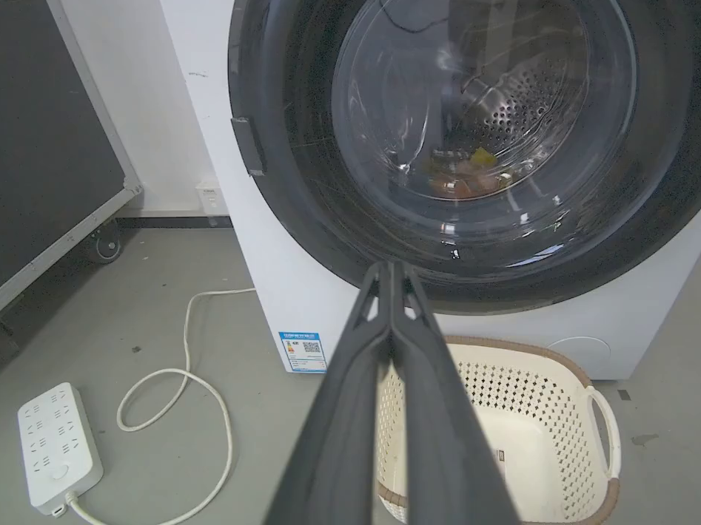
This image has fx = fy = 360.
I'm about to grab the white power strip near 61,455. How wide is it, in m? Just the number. 0.12
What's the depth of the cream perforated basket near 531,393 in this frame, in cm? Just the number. 58
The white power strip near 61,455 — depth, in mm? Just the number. 574
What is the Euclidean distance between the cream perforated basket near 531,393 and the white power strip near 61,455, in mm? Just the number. 790
